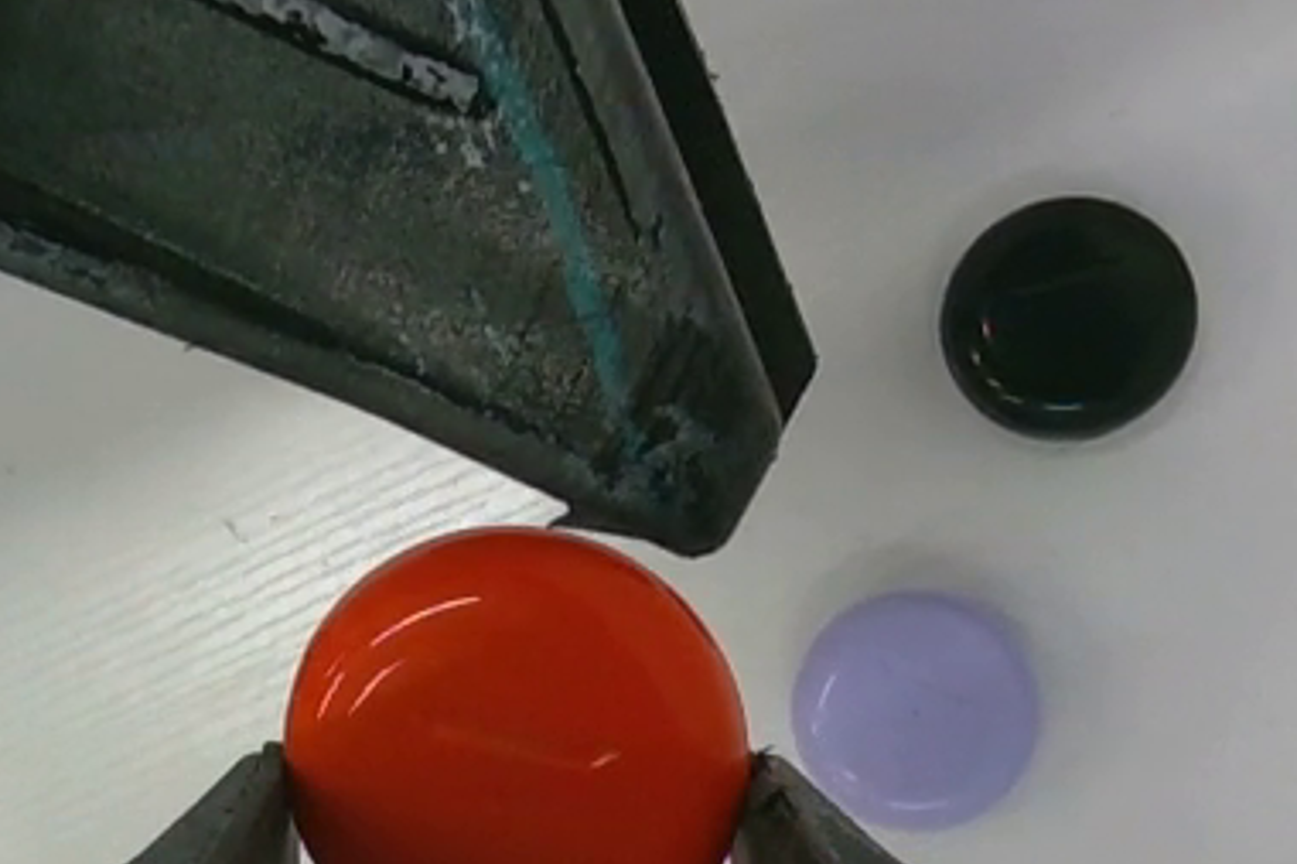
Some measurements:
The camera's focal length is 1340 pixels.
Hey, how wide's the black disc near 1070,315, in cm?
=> 4.8
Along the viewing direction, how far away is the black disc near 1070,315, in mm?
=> 262
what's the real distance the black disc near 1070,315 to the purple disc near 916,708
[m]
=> 0.083
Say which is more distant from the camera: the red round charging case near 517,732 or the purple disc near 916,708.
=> purple disc
